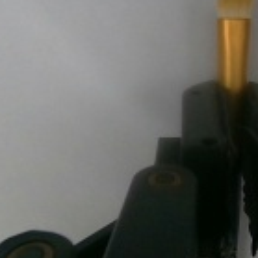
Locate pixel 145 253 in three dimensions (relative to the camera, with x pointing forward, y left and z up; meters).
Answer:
(0.053, -0.002, -0.016)

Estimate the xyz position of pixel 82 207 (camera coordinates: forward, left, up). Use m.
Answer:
(0.121, 0.013, -0.022)

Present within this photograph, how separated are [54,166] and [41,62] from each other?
0.029 metres

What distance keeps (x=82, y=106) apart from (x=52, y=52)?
0.016 m

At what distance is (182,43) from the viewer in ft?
0.349

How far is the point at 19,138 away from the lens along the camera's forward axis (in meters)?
0.117

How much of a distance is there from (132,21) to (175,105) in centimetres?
2.5

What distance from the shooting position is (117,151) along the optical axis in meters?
0.116

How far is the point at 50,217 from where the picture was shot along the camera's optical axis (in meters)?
0.123

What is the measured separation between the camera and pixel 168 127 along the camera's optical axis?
0.369 feet

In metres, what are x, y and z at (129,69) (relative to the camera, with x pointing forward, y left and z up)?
(0.109, 0.000, 0.016)

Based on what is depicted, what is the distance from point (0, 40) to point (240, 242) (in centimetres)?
8.2

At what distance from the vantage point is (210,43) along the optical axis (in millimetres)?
105

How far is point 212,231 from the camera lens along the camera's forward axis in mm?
74

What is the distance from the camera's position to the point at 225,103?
0.087m

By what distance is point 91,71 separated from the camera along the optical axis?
0.362 ft

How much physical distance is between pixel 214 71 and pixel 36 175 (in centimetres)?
5.8
